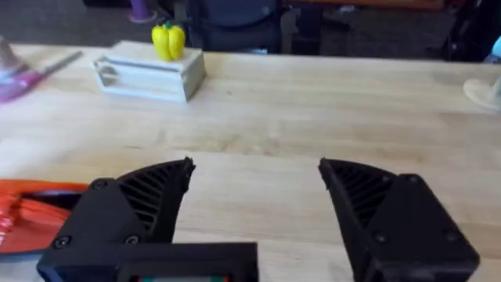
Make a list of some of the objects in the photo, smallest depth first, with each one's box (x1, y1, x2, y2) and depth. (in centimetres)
1. orange bag: [0, 179, 88, 254], 30.8 cm
2. yellow bell pepper: [152, 23, 186, 61], 52.8 cm
3. white round stand: [463, 77, 501, 111], 56.3 cm
4. white wooden box: [93, 41, 206, 102], 57.2 cm
5. pink scissors: [0, 51, 83, 103], 59.6 cm
6. purple object: [0, 70, 43, 103], 59.8 cm
7. black office chair: [184, 0, 283, 53], 147.4 cm

